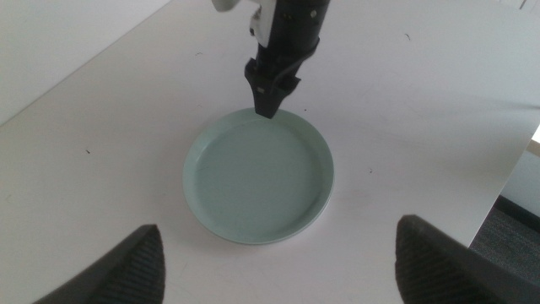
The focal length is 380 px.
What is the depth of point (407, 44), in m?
0.615
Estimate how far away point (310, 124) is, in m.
0.498
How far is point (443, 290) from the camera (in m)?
0.090
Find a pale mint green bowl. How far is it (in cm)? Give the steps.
Pixel: (259, 164)
Edge pixels: (183, 176), (333, 176)
Span in the image = 333 − 183 = 150 px
True span ≈ 19.0 cm
Depth = focal length × true span ÷ span in the image = 380 × 19.0 ÷ 150 = 48.1 cm
